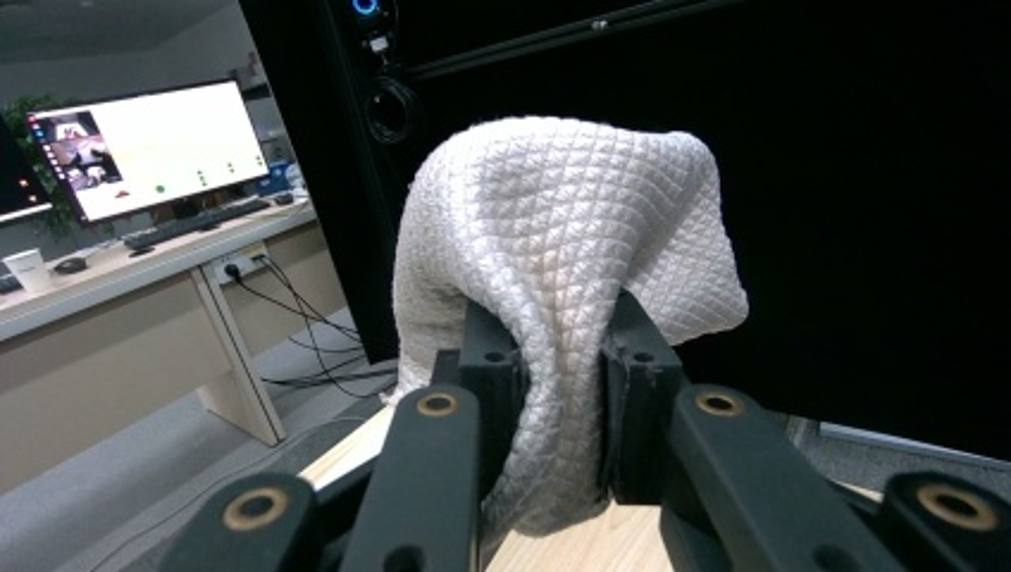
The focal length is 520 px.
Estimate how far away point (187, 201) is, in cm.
178.9
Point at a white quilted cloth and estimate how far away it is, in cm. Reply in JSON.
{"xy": [561, 239], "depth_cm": 9.2}
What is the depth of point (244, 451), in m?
1.774
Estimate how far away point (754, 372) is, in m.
1.188
